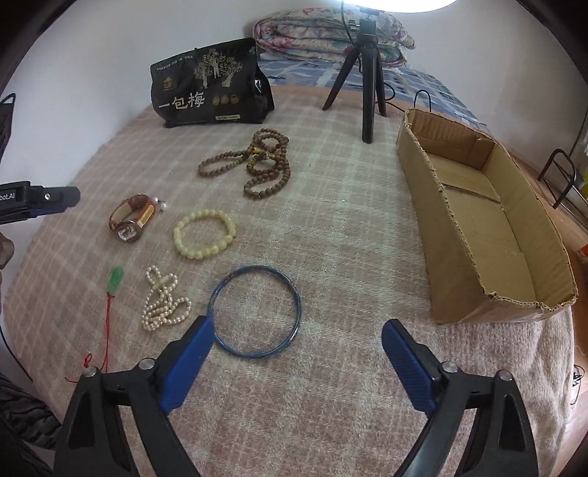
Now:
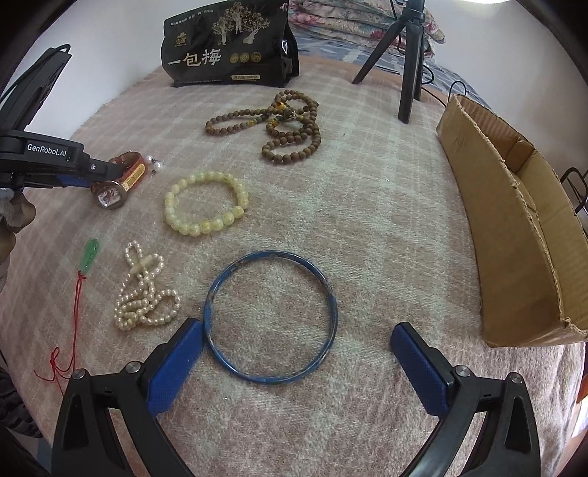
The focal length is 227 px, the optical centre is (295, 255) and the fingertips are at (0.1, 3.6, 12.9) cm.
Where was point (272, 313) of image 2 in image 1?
[257, 308]
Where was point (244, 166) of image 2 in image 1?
[231, 203]
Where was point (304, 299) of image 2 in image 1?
[278, 297]
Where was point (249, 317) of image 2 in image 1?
[241, 311]
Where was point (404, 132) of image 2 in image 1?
[364, 153]
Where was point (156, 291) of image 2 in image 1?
[173, 300]
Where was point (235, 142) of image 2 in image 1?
[223, 182]
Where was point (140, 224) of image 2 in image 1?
[156, 252]
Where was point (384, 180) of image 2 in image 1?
[340, 201]
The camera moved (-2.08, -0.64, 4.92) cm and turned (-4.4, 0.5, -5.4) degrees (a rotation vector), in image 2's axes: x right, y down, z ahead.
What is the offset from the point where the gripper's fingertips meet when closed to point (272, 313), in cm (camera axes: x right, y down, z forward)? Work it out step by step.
In image 1: (257, 308)
Lens distortion: small
With the camera's turn undone = (257, 308) rotated by (4.4, -0.5, 5.4) degrees = (252, 286)
Shift in y = 286 - 313 = -27 px
Pixels from centre = 286 - 255 = 31 px
Depth = (focal length × move down - pixels from centre × move ahead) / shift = (227 × (-0.64) - 31 × 4.92) / (-27) = (-145.28 - 152.52) / (-27) = -297.8 / (-27) = 11.0 cm
Right of the camera = (x - centre x) × depth / focal length = (272 - 295) × 11.0 / 227 = -1.1 cm
Down from the camera = (y - centre y) × depth / focal length = (313 - 255) × 11.0 / 227 = 2.8 cm
Offset = (right, down, depth) - fingertips = (-1.1, 2.8, 11.0) - (0.1, 3.6, 12.9) = (-1.2, -0.8, -1.9) cm
Between the fingers? maybe
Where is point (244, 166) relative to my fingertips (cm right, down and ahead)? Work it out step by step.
In image 1: (231, 203)
Lens distortion: too large to triangulate
Estimated depth ≈ 16.0 cm
Right of the camera ≈ -3.9 cm
Down from the camera ≈ -6.7 cm
Offset = (right, down, depth) - fingertips = (-3.9, -6.7, 16.0) - (0.1, 3.6, 12.9) = (-4.0, -10.3, 3.1) cm
Between the fingers? no
